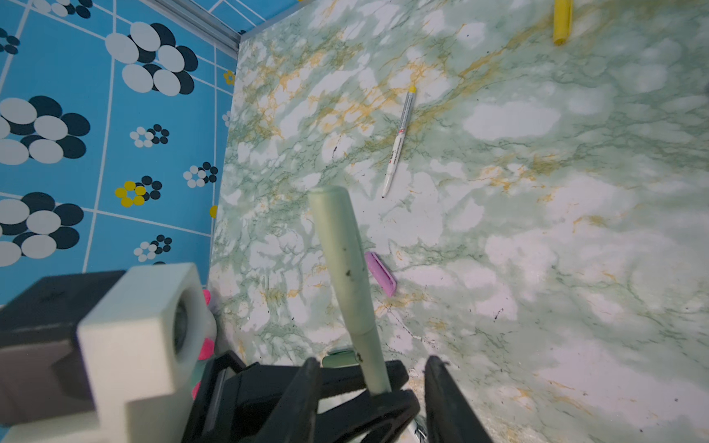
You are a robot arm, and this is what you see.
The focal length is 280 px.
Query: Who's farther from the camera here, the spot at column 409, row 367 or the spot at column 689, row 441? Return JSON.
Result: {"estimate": "spot at column 409, row 367"}
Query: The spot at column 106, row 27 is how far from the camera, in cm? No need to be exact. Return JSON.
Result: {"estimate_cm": 50}
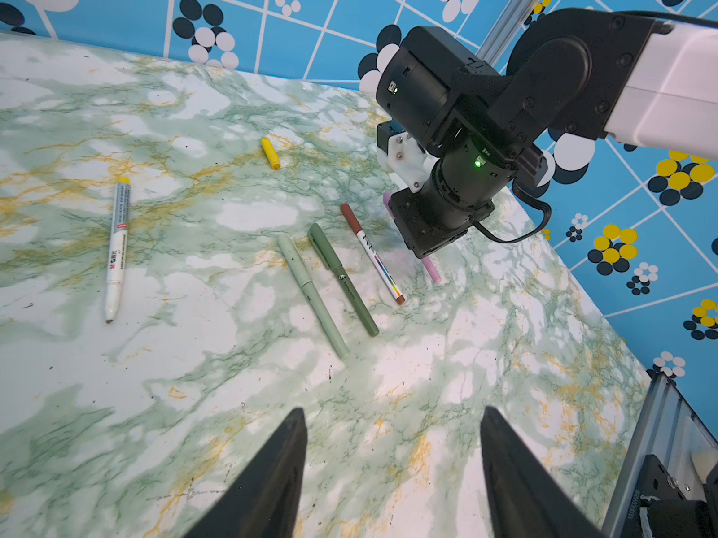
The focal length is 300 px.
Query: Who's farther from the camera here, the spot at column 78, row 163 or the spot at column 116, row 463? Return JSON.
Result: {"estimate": "spot at column 78, row 163"}
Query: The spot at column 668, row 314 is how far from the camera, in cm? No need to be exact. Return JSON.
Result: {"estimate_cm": 51}
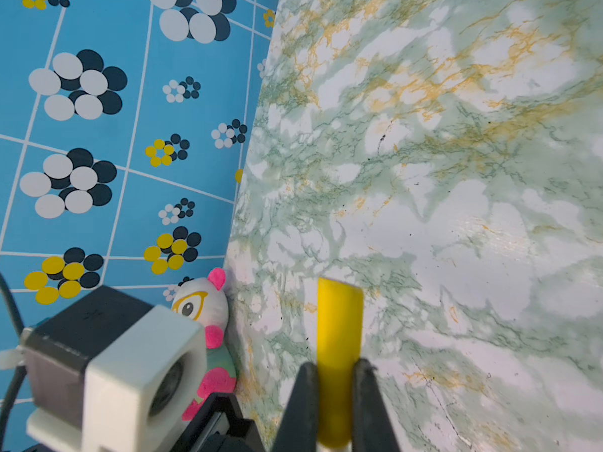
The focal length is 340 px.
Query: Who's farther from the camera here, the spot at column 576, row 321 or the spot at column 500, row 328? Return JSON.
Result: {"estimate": "spot at column 500, row 328"}
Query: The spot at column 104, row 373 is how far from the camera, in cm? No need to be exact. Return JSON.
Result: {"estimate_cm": 11}
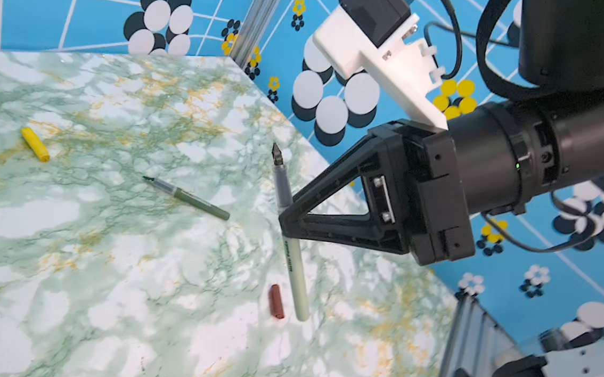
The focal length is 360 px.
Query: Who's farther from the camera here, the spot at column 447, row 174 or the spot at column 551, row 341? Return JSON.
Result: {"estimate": "spot at column 551, row 341"}
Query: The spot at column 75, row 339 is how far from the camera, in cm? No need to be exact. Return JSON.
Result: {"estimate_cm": 29}
